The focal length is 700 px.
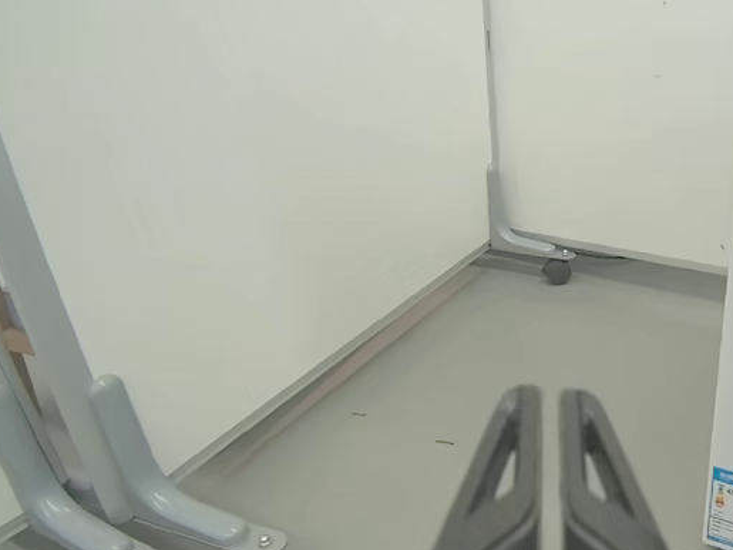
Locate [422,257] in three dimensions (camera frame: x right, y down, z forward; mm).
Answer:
(107, -32, 1349)

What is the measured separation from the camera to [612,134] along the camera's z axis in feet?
4.246

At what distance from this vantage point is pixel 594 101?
1.294 meters

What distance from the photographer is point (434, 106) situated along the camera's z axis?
1316 millimetres

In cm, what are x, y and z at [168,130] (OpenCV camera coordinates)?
(-22.1, -16.6, 92.4)

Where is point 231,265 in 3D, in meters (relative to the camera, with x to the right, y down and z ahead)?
(-0.170, -0.009, 1.012)

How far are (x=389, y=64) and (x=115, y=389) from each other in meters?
0.663

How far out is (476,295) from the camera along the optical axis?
1.490 metres

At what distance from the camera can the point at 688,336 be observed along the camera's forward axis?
3.907 ft

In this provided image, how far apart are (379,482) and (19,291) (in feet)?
1.549

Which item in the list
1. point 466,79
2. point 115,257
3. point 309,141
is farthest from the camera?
point 466,79

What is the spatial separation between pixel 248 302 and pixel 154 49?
1.091ft

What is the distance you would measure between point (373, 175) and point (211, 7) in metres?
0.367

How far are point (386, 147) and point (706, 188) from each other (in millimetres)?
582

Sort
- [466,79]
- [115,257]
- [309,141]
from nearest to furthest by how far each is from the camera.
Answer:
1. [115,257]
2. [309,141]
3. [466,79]

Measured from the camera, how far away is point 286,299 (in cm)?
109.4

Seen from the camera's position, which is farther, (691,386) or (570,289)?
(570,289)

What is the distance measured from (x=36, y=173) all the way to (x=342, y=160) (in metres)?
0.445

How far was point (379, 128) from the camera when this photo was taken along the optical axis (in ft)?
3.982

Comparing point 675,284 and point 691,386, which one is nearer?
point 691,386

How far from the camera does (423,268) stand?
1363 millimetres

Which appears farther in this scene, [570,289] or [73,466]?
[570,289]

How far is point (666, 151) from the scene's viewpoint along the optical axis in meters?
1.233
